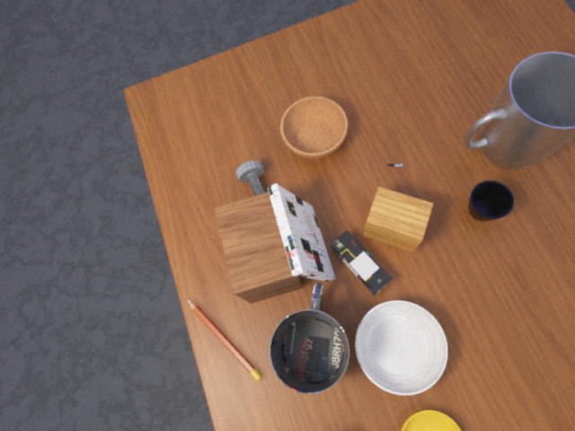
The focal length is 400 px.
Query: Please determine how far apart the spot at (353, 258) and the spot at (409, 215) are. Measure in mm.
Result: 86 millimeters
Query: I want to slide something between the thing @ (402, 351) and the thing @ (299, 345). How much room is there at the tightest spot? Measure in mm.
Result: 10 millimeters
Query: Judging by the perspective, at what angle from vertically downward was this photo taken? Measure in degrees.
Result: 19°
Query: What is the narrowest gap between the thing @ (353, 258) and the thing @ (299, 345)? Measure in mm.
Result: 48 millimeters
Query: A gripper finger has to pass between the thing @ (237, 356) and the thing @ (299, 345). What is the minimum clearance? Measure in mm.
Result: 32 millimeters
